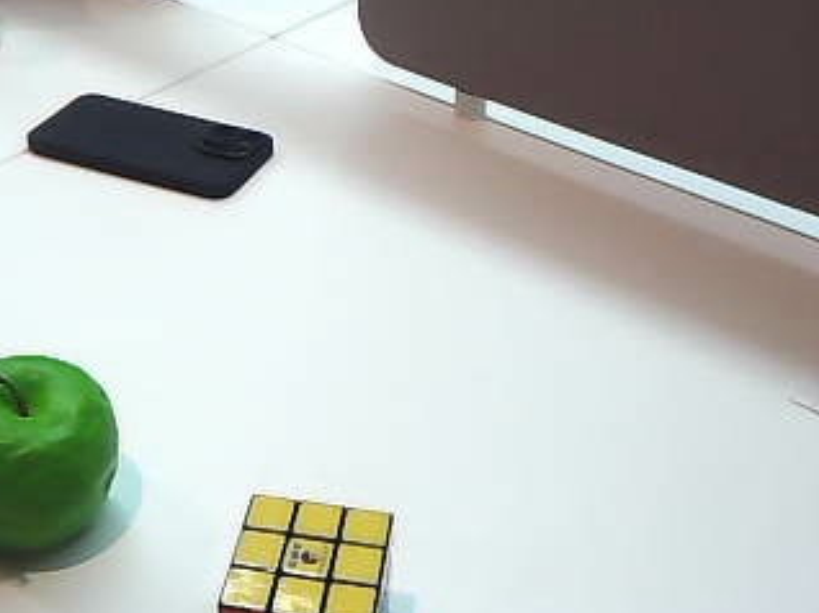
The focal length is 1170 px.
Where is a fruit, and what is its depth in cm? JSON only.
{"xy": [24, 464], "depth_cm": 48.0}
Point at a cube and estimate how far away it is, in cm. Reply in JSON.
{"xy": [312, 560], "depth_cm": 44.0}
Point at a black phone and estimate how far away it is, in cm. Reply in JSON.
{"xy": [127, 140], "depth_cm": 81.1}
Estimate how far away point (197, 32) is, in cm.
98.4
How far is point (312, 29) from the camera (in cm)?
98.6
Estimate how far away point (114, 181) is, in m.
0.786
